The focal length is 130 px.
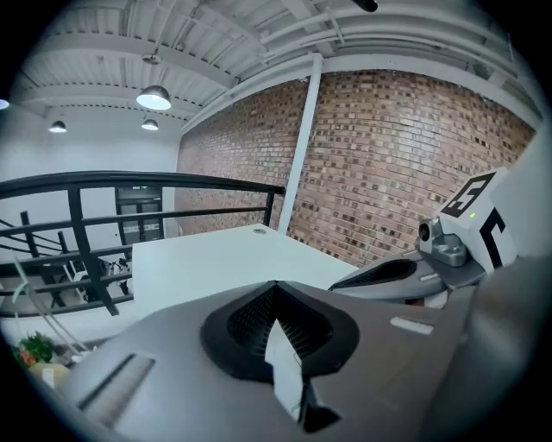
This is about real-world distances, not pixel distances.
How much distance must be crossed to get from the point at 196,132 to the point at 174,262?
14.675 feet

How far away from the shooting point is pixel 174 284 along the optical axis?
226 millimetres

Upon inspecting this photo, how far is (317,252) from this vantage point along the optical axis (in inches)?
20.60

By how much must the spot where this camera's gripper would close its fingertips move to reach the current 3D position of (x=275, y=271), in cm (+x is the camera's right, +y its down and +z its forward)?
(-0.5, 10.1, 24.9)

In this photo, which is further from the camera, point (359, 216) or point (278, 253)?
point (359, 216)

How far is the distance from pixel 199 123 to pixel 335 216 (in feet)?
14.269

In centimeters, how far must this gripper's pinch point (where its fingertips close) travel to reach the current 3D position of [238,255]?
32.4

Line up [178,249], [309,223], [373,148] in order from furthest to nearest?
1. [309,223]
2. [373,148]
3. [178,249]

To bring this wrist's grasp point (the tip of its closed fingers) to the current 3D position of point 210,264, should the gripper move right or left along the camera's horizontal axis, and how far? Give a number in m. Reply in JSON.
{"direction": "left", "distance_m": 0.184}

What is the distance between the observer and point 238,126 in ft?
6.153

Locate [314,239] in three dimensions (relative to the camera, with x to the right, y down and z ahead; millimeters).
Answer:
(395, 214, 1256)

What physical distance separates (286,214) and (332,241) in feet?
1.642

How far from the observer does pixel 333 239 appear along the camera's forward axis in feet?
3.731

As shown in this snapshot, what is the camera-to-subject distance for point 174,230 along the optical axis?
5.117 m

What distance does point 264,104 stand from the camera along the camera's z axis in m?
1.504

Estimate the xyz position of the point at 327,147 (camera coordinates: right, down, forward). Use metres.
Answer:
(0.495, -0.667, 1.091)

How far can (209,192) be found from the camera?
259.4cm

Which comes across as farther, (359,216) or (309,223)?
(309,223)

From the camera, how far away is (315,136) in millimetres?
1147

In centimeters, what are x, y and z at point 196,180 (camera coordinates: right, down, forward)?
(-46.7, -22.2, 69.5)

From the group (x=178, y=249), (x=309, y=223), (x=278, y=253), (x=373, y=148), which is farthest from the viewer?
(x=309, y=223)

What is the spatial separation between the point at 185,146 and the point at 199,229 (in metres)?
3.349

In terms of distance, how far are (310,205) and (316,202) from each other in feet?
0.231

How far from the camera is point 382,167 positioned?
2.720ft

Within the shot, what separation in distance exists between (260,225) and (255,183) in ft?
1.676

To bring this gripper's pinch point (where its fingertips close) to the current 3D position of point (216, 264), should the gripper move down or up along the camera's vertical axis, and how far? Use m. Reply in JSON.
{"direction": "down", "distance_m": 0.075}

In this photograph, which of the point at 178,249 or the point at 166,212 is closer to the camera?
the point at 178,249
